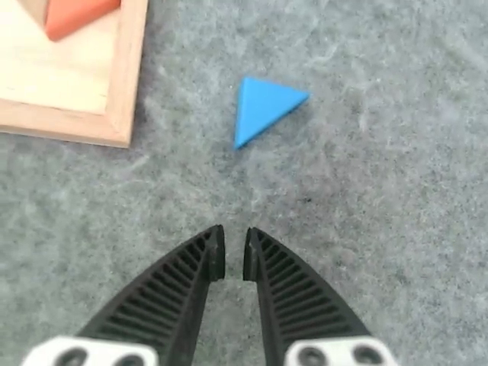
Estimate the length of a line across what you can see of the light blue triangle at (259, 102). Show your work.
Physical span ≈ 2.6 cm
Endpoints: (242, 79), (274, 123)
Apparent span = √((274 − 242)² + (123 − 79)²) = 54 px
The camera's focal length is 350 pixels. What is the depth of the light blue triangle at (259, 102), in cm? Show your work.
Distance = focal length × physical span ÷ apparent span = 350 × 2.6 ÷ 54 = 16.9 cm
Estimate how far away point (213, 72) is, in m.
0.171
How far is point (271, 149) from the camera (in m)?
0.173
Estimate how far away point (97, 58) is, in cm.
15.3
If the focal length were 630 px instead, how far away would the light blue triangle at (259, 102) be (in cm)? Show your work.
Distance = focal length × physical span ÷ apparent span = 630 × 2.6 ÷ 54 = 30.3 cm
